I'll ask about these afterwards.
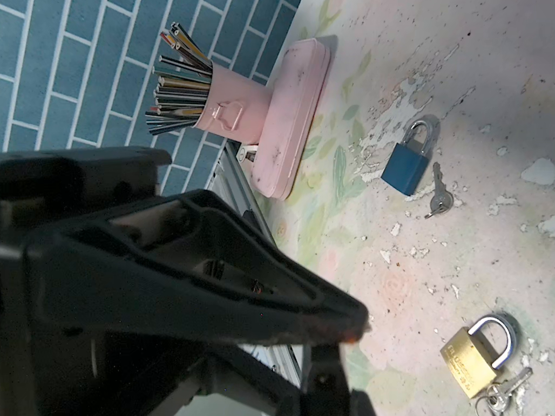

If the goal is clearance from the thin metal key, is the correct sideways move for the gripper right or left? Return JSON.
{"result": "left"}
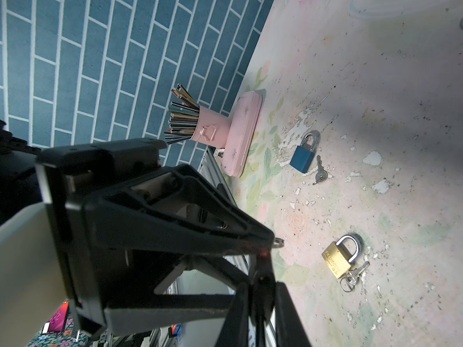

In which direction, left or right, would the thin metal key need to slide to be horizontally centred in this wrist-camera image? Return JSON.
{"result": "left"}
